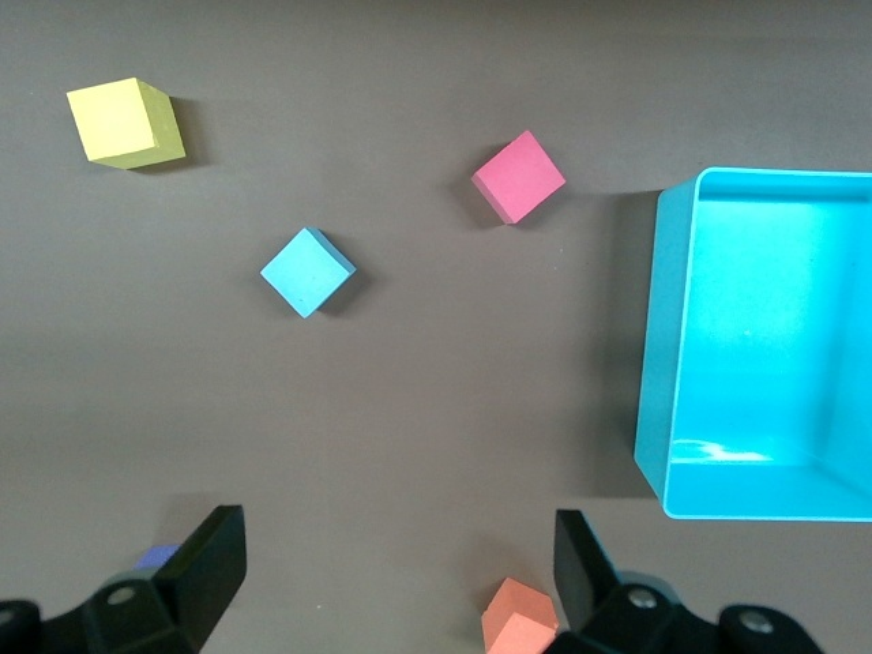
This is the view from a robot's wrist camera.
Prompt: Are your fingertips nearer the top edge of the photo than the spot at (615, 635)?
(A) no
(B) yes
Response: (B) yes

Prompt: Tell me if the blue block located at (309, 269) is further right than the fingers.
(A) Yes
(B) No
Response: (B) No

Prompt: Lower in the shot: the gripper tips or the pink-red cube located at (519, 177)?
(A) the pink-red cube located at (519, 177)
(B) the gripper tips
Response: (B) the gripper tips

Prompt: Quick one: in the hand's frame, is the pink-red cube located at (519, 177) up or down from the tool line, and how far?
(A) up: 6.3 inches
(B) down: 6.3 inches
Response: (A) up: 6.3 inches

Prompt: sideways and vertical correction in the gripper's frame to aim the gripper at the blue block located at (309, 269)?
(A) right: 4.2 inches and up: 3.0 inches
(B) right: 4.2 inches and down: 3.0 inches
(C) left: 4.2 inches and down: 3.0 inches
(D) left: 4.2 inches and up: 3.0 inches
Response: (D) left: 4.2 inches and up: 3.0 inches

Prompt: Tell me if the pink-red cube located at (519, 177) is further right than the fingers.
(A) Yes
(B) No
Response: (A) Yes

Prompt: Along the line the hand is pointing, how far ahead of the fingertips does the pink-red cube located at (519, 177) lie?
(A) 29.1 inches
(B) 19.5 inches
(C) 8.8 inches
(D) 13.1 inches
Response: (D) 13.1 inches

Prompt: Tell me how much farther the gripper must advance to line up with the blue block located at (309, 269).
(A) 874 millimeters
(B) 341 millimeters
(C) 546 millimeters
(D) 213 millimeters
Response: (B) 341 millimeters

